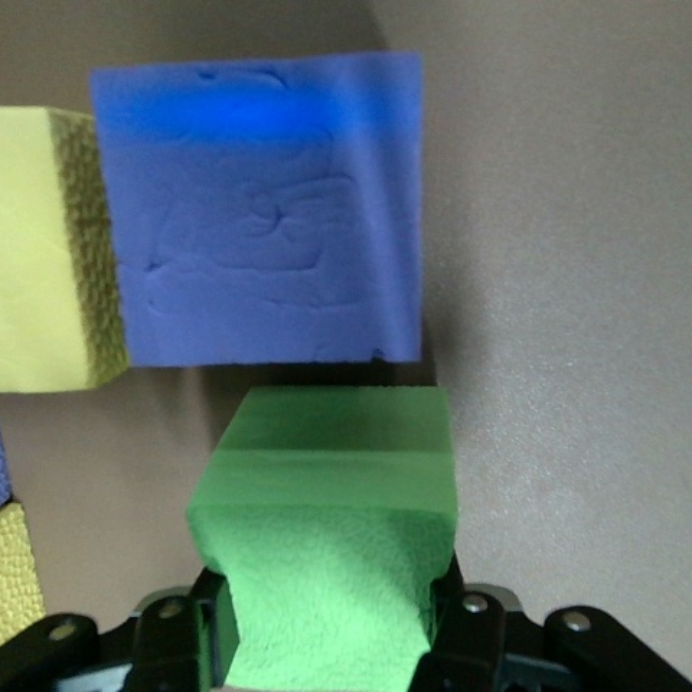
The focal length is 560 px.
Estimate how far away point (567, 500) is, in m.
0.189
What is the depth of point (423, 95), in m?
0.156
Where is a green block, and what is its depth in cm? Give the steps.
Position in the image: (323, 505)
Opposite edges: (193, 539), (453, 539)
Span in the image = 453 − 193 = 260 px
Real span ≈ 5.7 cm
Distance = focal length × real span / span in the image = 560 × 5.7 / 260 = 12.3 cm
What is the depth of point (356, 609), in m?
0.128
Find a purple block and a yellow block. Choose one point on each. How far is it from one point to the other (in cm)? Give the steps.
Purple block: pixel (263, 179), depth ≈ 10.5 cm
Yellow block: pixel (13, 287), depth ≈ 11.4 cm
Difference in the image plane ≈ 5.7 cm
Depth difference = 11.4 − 10.5 = 0.9 cm
Total distance = √(difference in the image plane² + depth difference²) = √(5.7² + 0.9²) = 5.8 cm
